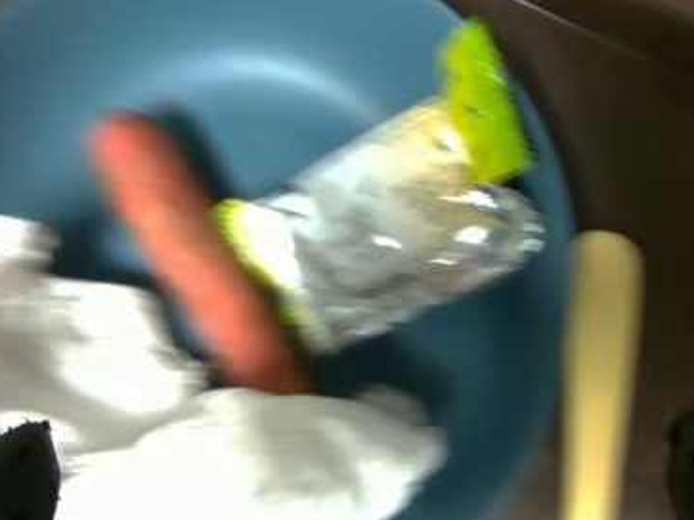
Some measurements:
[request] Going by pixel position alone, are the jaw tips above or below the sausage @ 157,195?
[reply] below
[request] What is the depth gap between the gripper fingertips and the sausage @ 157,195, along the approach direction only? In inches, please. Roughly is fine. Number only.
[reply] 4
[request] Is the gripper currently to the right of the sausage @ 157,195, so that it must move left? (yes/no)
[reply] yes
